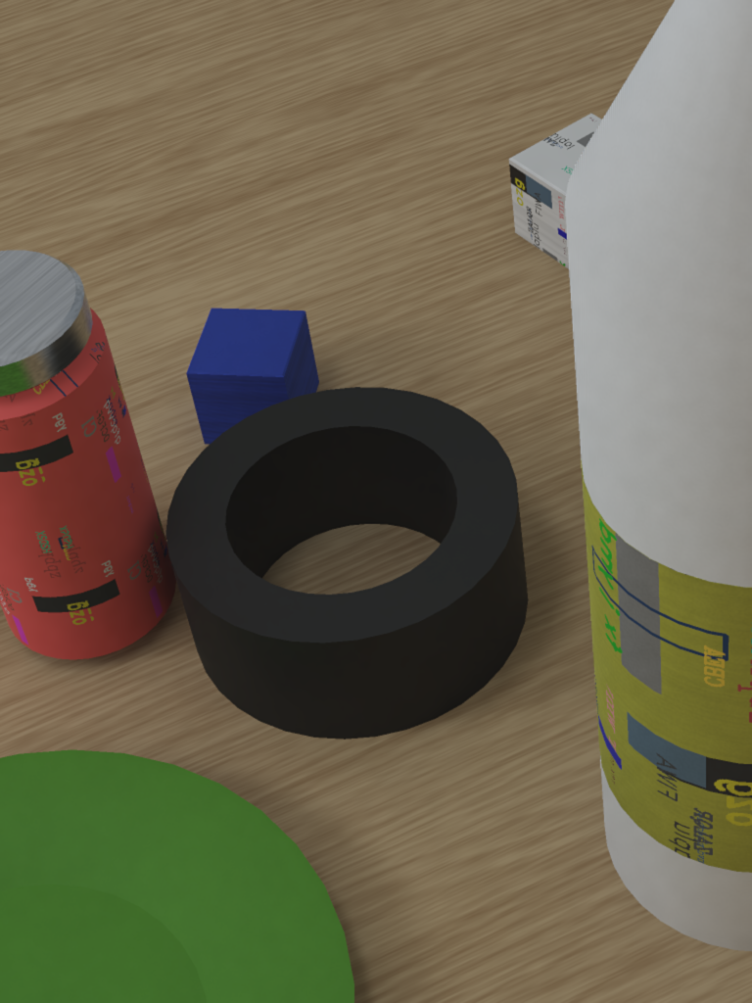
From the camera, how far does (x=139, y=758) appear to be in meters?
0.594

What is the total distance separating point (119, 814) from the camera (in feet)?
1.914

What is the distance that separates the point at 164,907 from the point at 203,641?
90 millimetres

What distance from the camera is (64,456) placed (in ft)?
1.890

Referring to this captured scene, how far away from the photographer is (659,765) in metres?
0.493

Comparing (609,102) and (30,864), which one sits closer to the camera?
(30,864)

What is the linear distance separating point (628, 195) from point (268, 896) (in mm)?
261

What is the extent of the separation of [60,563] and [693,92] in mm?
304

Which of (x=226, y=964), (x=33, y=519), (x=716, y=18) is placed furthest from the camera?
(x=33, y=519)

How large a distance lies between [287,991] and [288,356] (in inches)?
9.67

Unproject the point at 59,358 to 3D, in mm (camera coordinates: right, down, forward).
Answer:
(-94, -42, 558)

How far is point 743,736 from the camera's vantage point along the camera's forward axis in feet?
1.531

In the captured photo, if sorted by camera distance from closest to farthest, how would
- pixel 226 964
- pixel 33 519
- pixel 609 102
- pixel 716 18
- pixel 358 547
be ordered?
pixel 716 18
pixel 226 964
pixel 33 519
pixel 358 547
pixel 609 102

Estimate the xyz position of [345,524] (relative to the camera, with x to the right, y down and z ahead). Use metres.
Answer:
(-0.011, 0.008, 0.674)

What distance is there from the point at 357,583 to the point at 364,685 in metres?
0.072

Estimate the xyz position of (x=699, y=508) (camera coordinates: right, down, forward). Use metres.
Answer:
(0.071, 0.002, 0.415)

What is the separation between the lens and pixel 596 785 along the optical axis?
583mm

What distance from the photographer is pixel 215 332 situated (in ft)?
2.301

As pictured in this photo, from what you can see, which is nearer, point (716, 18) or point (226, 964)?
point (716, 18)

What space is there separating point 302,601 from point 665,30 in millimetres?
258

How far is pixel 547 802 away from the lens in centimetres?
58.1

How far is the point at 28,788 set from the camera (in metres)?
0.593

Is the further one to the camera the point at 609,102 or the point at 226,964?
the point at 609,102
